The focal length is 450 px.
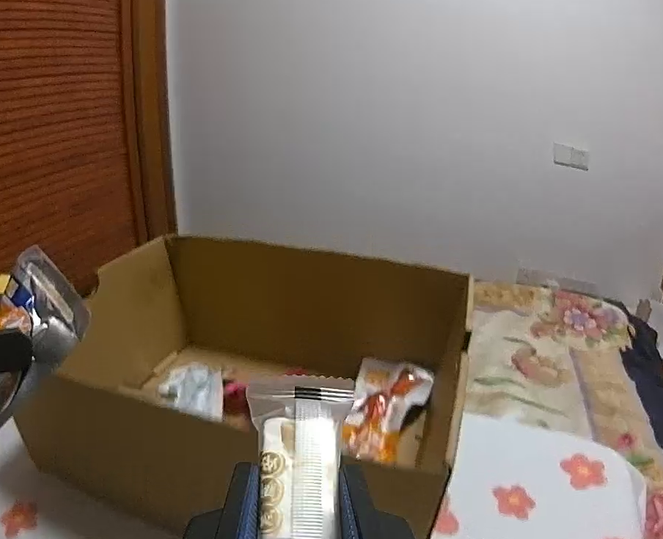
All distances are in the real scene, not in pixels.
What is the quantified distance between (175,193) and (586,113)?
6.705 ft

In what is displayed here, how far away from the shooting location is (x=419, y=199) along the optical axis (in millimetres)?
2008

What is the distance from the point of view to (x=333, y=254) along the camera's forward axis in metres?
0.385

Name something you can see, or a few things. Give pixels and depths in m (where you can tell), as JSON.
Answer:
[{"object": "cardboard box", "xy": [130, 418], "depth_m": 0.197}, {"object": "pouch", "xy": [43, 307], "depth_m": 0.154}, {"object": "clear-wrapped white wafer bar", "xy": [301, 452]}]

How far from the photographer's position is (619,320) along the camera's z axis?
3.666 ft

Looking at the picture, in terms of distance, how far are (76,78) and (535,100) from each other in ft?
5.501

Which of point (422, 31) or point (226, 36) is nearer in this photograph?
point (422, 31)

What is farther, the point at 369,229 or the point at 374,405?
the point at 369,229

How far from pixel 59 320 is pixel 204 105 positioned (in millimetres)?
2179

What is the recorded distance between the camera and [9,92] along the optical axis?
29.28 inches

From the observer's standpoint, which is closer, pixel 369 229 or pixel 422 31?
pixel 422 31

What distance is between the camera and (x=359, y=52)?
1832 mm

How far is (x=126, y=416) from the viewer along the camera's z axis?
0.198 m

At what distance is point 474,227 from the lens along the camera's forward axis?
1.983 metres

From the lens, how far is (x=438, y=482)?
0.156 metres

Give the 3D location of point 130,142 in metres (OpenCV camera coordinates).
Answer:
(-0.556, -0.384, 1.169)

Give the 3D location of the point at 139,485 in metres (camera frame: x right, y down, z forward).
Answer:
(-0.112, 0.123, 0.224)

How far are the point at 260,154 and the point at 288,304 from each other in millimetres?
1834
